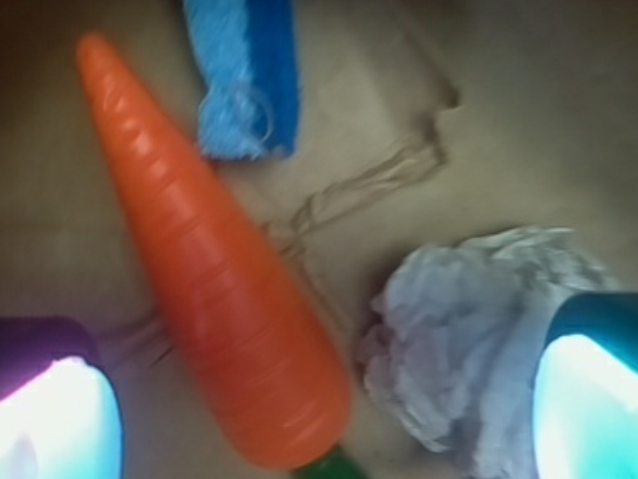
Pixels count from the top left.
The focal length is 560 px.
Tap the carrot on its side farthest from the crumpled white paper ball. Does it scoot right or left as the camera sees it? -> right
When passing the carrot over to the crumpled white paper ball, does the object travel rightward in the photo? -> yes
